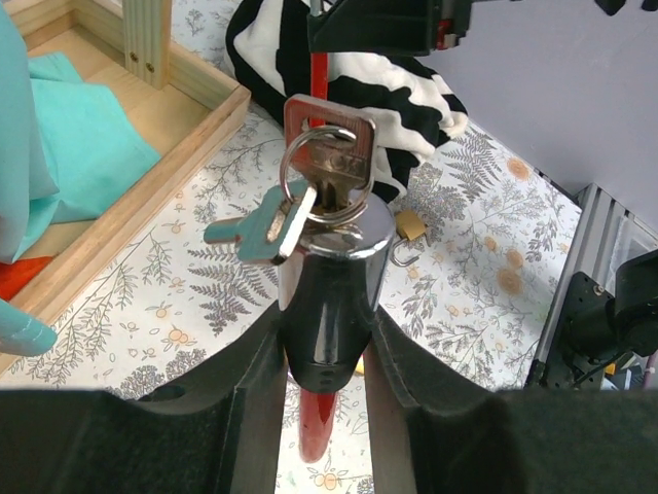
camera to pixel 122,268 distance pls
Use millimetres.
403
Estimate how far from the lens pixel 344,333 is. Use millimetres.
109
What's the camera depth reading for pixel 97,89 (millimetres)?
453
Depth reading at pixel 232,310 (millimetres)?
419
